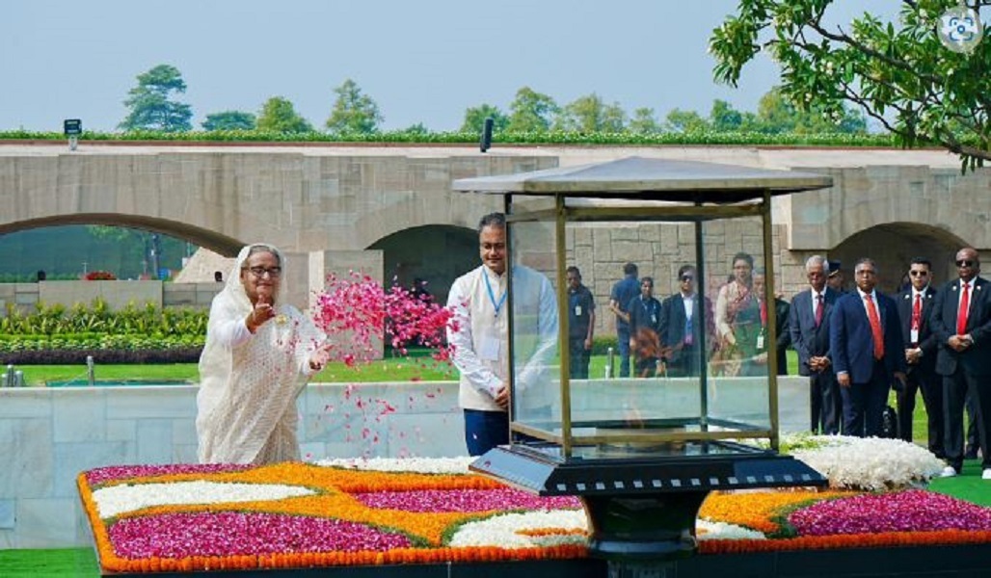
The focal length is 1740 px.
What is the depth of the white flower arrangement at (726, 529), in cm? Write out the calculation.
Opposite edges: (695, 532), (763, 533)
Real size ≈ 22.8 cm
Apparent size = √((763 - 695)² + (533 - 532)²) = 68 px
Depth = focal length × real size / apparent size = 1740 × 22.8 / 68 = 583.4 cm
